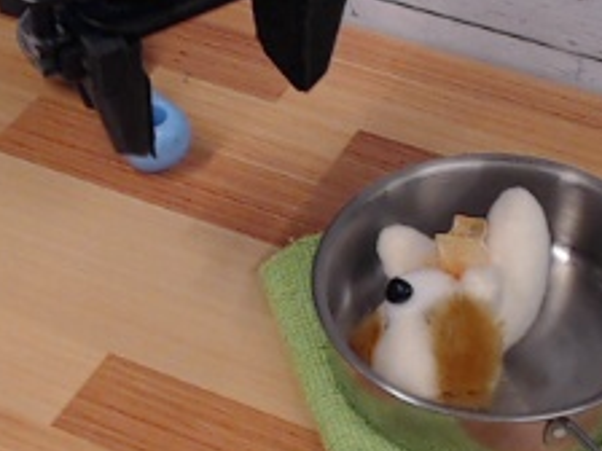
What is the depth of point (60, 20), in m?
0.421
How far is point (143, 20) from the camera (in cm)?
42.7
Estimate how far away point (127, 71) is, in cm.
42.3
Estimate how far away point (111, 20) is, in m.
0.416
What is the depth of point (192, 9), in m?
0.434
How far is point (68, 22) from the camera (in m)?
0.418
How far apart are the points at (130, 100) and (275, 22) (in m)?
0.060
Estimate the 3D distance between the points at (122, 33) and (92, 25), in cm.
0.8
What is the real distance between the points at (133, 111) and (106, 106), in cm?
1.0
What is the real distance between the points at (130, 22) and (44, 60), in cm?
2.5
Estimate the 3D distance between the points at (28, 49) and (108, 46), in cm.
2.3
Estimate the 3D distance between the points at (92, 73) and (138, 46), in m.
0.014
